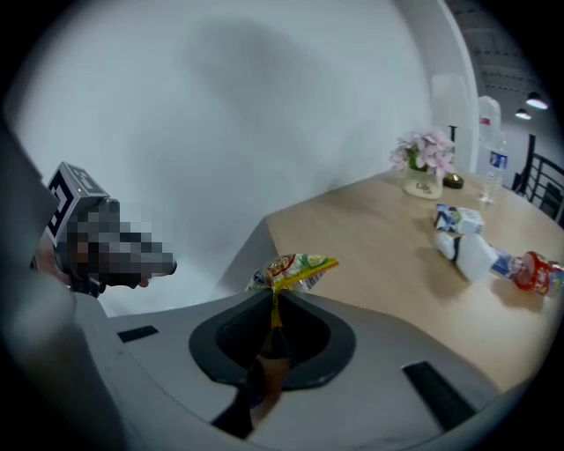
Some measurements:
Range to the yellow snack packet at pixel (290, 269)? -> Around 11 cm
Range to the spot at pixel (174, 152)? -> Around 29 cm
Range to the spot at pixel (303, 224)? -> Around 35 cm
